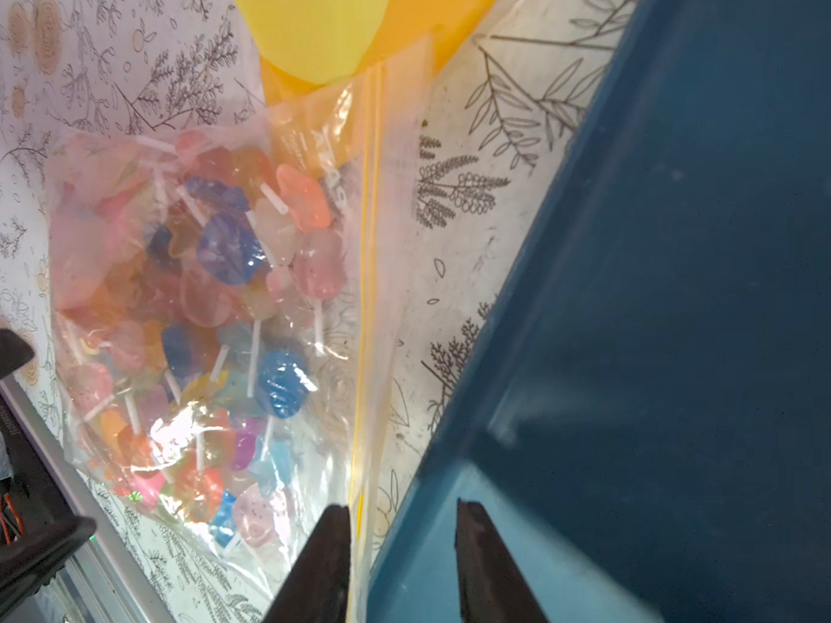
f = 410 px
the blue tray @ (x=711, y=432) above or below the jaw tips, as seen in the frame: above
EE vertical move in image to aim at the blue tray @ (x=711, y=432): up
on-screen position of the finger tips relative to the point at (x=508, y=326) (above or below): below
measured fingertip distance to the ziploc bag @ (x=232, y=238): 101mm
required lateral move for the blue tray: right
